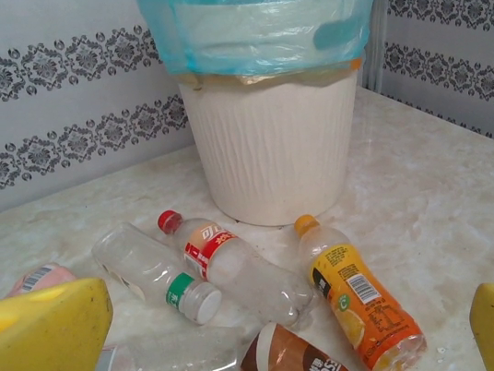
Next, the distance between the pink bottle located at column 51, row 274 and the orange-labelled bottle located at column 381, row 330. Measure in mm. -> 342 millimeters
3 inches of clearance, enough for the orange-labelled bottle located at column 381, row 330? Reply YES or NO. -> YES
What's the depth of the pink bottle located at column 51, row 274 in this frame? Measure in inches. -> 15.1 inches
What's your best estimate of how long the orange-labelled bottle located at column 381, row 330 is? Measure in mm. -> 203 millimeters
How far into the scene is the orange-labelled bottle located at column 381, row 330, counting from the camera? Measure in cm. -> 31.0 centimeters
